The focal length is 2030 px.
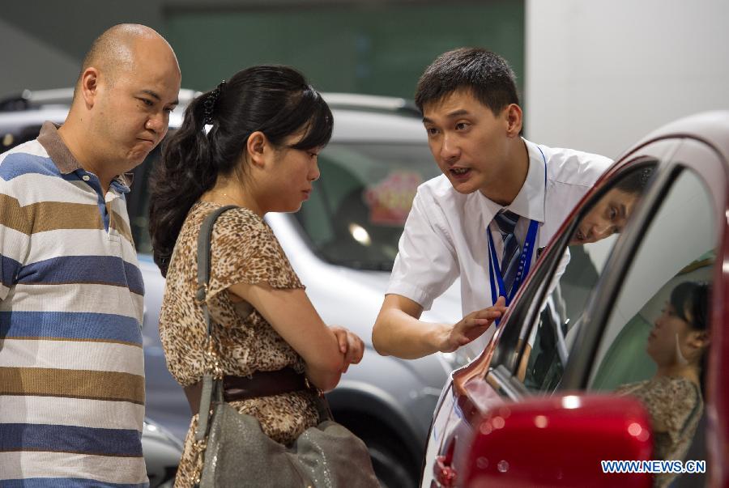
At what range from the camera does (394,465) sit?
8011 millimetres

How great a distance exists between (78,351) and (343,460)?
68cm

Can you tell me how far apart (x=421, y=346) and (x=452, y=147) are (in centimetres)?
51

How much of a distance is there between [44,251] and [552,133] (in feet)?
12.9

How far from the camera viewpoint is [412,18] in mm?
17969

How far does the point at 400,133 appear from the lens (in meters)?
9.99

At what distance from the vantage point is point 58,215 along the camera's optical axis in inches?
174

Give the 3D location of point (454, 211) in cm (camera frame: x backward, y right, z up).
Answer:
(-549, 24, 9)

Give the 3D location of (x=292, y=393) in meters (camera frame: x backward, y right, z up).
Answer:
(-4.26, -0.15, -0.31)

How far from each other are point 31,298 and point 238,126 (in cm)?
63

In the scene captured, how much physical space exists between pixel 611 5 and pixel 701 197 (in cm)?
536

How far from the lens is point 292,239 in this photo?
8907 millimetres

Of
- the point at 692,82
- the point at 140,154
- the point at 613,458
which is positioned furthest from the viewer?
the point at 692,82

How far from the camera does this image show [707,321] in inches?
96.3

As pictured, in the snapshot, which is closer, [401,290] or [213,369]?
[213,369]

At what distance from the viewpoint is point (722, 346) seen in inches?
83.8

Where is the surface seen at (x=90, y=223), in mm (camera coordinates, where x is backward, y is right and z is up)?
(-4531, -613, 45)

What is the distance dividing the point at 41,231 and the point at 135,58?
64 cm

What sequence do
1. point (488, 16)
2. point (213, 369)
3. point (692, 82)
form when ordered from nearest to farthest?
point (213, 369) → point (692, 82) → point (488, 16)

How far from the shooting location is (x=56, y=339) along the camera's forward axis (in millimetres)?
4337

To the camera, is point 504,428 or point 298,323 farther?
point 298,323

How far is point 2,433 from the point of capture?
14.0 ft

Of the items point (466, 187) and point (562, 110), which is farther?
point (562, 110)
